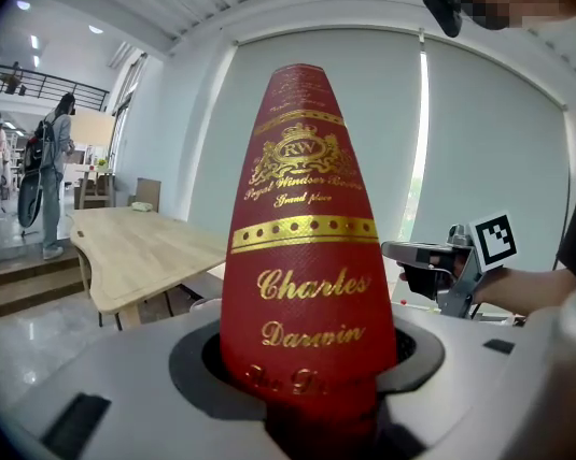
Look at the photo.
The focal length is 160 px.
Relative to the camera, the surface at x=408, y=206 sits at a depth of 0.845 meters.
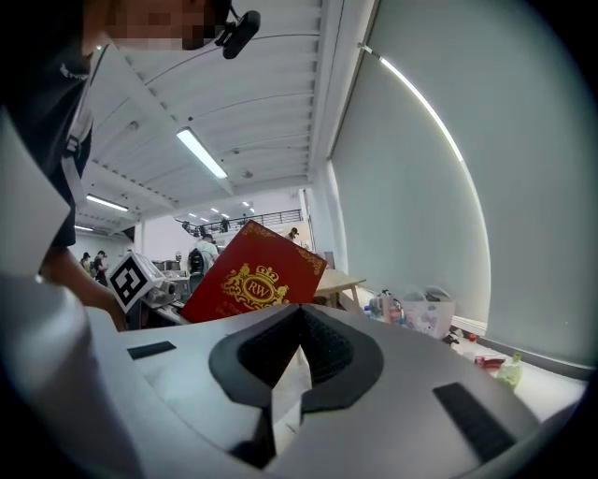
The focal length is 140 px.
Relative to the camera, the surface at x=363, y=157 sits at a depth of 1.289 meters.
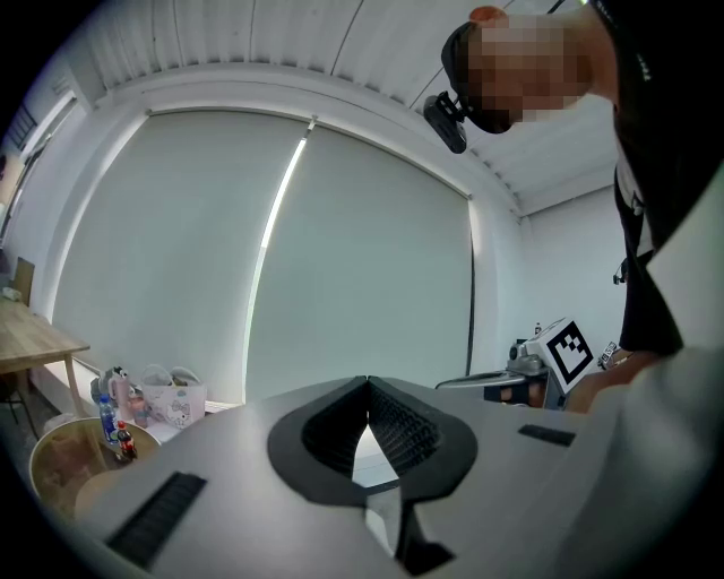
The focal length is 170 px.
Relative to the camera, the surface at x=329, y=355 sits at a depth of 0.909 meters.
